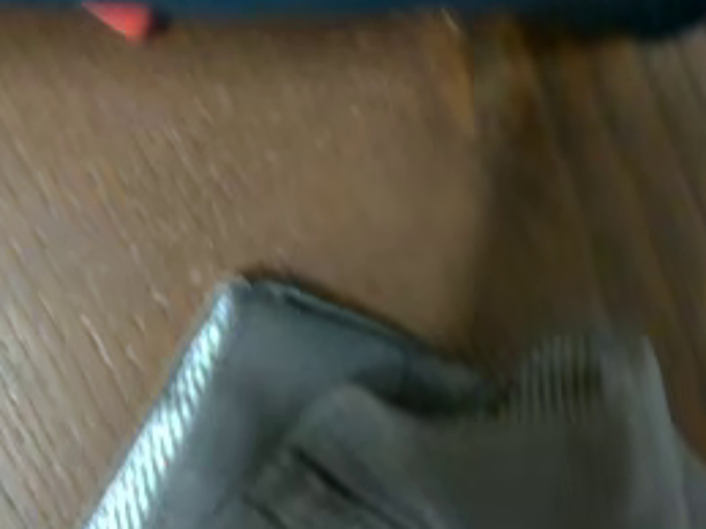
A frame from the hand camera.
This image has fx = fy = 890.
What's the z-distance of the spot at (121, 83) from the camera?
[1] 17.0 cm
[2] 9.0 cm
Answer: 1
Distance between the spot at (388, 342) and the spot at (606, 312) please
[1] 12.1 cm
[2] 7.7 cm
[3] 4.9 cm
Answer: 3
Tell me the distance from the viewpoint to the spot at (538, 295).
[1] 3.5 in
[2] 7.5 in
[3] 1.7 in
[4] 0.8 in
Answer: 2
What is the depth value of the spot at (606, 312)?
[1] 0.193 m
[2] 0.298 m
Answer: 1
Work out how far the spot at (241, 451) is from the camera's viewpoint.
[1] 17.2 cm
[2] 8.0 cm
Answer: 1
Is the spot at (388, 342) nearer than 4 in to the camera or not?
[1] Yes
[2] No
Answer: 2
